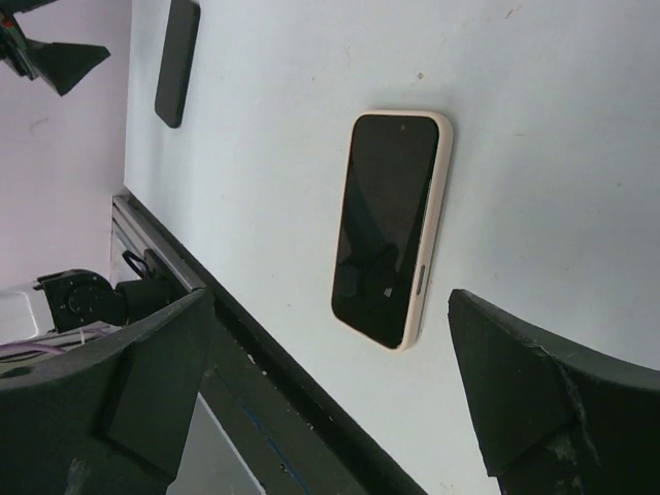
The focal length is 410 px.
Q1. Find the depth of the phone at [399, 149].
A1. Depth: 242 mm.

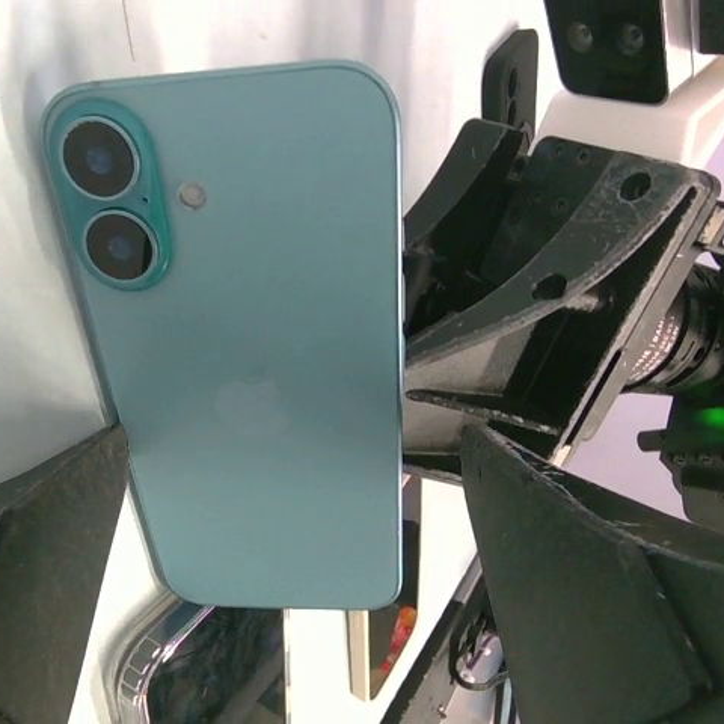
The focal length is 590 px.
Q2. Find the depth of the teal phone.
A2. Depth: 122 mm.

